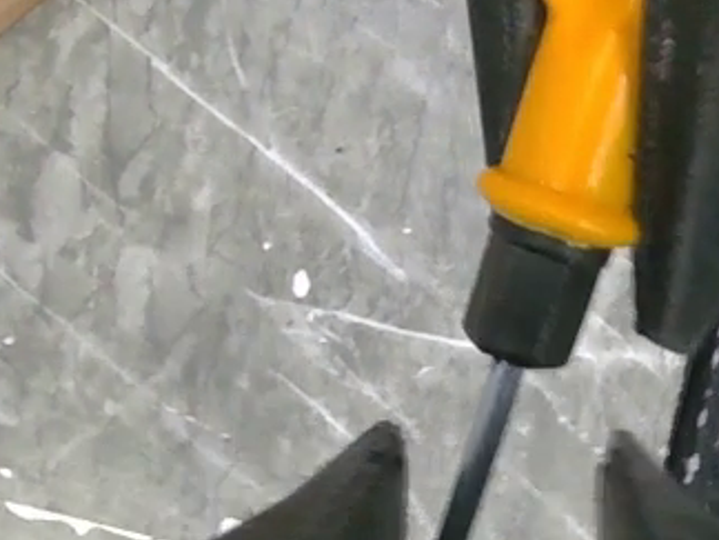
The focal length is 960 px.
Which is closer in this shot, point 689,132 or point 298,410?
point 689,132

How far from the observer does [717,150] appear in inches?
3.62

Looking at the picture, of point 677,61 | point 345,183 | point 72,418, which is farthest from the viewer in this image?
point 345,183

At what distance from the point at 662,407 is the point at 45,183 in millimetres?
206

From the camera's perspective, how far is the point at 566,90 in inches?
3.83

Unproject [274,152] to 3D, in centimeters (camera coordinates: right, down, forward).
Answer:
(-2.5, -3.6, 31.1)

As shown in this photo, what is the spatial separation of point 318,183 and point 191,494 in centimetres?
10.2

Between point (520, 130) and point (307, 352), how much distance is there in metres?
0.205

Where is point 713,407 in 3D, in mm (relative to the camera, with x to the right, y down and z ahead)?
(124, 48, 319)

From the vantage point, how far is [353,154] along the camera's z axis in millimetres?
315

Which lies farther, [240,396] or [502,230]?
[240,396]

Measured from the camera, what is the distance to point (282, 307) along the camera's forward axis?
30.2 centimetres

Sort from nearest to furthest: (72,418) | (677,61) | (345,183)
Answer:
(677,61) < (72,418) < (345,183)

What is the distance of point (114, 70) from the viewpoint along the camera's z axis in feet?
1.008

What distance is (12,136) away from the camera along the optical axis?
29.9cm

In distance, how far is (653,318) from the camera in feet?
0.350

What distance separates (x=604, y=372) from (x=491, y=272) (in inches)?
8.83

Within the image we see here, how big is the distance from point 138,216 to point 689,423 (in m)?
0.191

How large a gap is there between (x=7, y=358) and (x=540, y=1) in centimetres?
22.6

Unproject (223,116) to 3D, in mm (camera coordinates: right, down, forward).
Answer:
(-40, -46, 310)

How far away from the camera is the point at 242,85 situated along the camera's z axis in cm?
31.3

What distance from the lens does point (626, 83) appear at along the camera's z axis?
95 mm

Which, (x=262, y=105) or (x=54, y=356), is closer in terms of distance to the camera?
(x=54, y=356)
